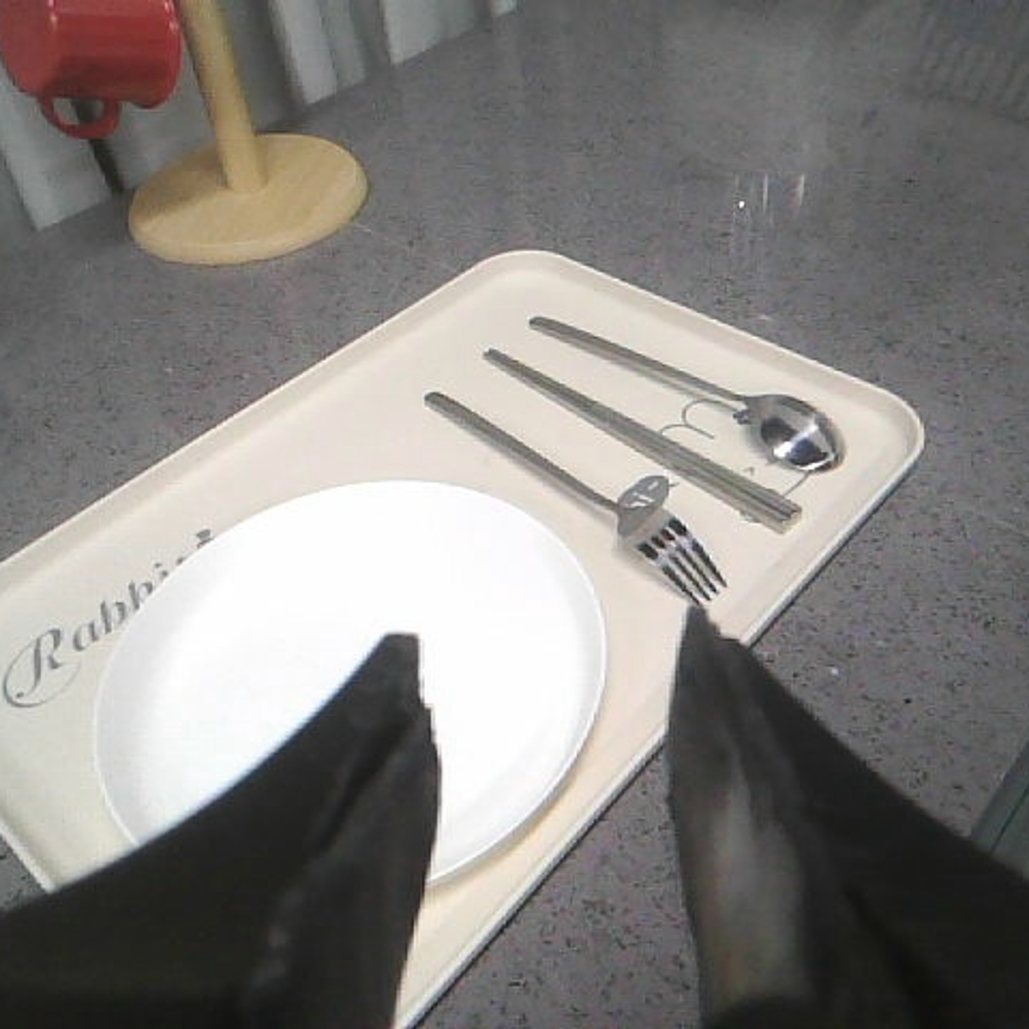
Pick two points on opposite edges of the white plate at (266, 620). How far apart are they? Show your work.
Actual span ≈ 18.0 cm
Edges: (119, 641), (598, 700)
Span in the image = √((598 - 119)² + (700 - 641)²) = 483 px
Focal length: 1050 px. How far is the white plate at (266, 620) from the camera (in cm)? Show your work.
Distance = focal length · actual span / span in the image = 1050 · 18.0 / 483 = 39.1 cm
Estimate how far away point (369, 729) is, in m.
0.094
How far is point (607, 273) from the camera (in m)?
0.598
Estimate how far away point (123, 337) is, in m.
0.582
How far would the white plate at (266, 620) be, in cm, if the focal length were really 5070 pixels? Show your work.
Distance = focal length · actual span / span in the image = 5070 · 18.0 / 483 = 188.9 cm
